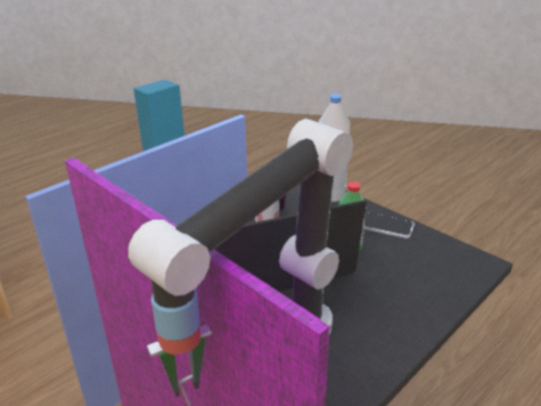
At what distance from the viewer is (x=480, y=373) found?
2.021 metres

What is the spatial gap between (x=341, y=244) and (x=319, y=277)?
0.699 ft

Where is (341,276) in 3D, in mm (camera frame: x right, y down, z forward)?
(169, 175, 1265)

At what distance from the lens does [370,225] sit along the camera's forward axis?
1.435 meters

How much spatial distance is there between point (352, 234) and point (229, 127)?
2.550 ft

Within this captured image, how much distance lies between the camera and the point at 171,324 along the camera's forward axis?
77.0 centimetres

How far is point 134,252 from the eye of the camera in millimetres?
734

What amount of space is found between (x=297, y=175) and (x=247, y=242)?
29.0 centimetres

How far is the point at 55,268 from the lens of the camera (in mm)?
1526

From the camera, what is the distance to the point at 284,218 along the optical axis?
3.588 ft

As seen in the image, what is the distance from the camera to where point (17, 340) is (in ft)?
7.207

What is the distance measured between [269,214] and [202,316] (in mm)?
566

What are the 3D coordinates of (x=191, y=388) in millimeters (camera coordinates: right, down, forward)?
(-156, 367, 1058)

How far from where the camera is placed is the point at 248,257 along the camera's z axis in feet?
3.690

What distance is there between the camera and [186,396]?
0.896 metres

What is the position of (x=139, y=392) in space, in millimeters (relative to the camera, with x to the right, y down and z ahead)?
(-326, 471, 1326)

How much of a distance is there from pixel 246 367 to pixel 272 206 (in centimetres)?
62.3
